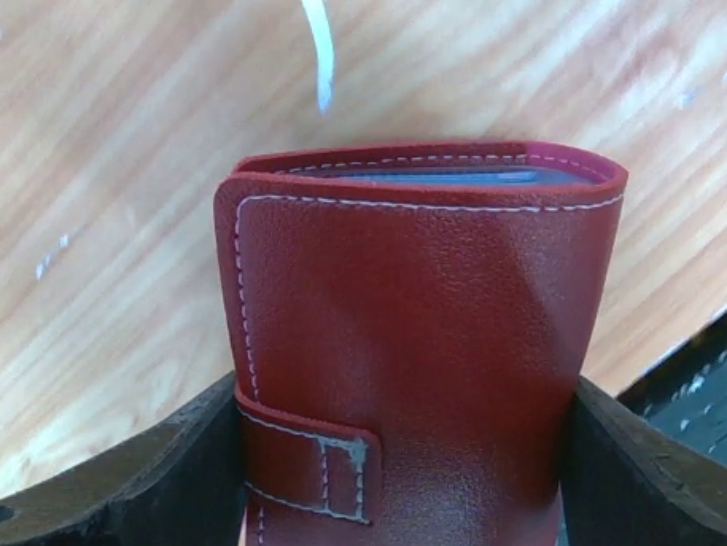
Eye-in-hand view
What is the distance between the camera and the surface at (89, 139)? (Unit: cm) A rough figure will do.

Somewhere near 15 centimeters.

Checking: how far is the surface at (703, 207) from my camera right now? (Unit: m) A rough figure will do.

That's 0.15 meters.

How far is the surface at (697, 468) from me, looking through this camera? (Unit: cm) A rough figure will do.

Its depth is about 9 centimeters.

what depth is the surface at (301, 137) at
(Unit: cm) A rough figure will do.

Depth: 15 centimeters.

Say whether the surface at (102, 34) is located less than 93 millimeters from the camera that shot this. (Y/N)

N

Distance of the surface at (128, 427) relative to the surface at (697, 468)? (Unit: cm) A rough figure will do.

About 14 centimeters.

